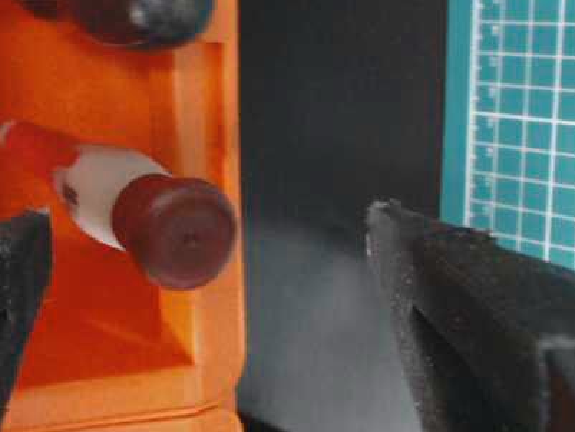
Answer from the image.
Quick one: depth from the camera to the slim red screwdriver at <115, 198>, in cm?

~16.2 centimetres.

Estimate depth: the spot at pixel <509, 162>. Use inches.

~11.9 inches.

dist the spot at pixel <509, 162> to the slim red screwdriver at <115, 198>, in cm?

~17.5 centimetres.

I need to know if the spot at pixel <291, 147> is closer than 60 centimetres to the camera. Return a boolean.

True

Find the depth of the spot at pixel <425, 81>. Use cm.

~32.0 centimetres.

